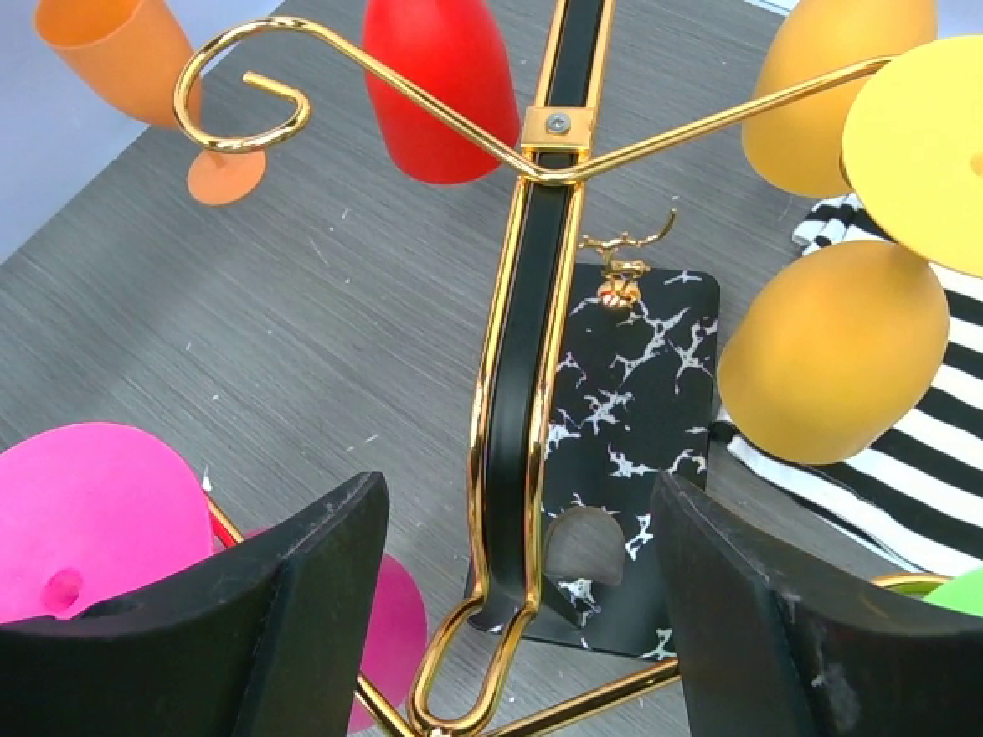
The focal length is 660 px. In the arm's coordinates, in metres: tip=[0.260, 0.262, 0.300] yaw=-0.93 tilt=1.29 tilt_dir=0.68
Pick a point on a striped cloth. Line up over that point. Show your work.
Striped cloth: at (962, 489)
Where the gripper would land: (531, 516)
Offset right in the image ≈ 0.234 m
Offset up in the image ≈ 0.073 m
Image right, in the arm's axes = (cos(yaw), sin(yaw)) = (cos(-0.93), sin(-0.93)) = (0.598, -0.802)
Image up, in the arm's axes = (-sin(yaw), cos(yaw)) = (0.802, 0.598)
Move = offset right × image right + offset up × image up = 0.234 × (0.598, -0.802) + 0.073 × (0.802, 0.598) = (0.198, -0.144) m
Target = tip + move = (0.260, 0.262) + (0.198, -0.144) = (0.458, 0.118) m
Length of the move = √(0.198² + (-0.144)²) = 0.245 m
Lined up before moving (within 0.02 m)? 0.245 ≥ 0.02, so no
